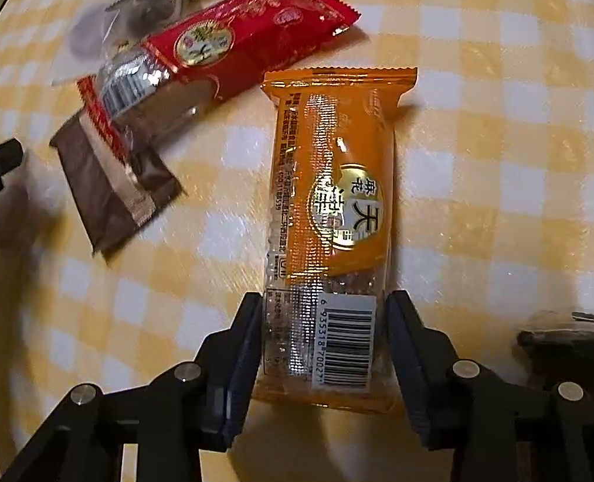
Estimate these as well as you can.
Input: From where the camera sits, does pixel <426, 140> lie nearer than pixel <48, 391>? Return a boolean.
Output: true
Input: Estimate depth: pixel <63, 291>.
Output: That's 17.9 cm.
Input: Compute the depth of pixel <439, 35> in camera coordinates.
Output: Depth: 13.8 cm.
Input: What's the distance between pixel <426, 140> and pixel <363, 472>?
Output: About 13.9 cm, straight-line.
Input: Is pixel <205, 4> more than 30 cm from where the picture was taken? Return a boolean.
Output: false
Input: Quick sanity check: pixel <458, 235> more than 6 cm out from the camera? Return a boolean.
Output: true
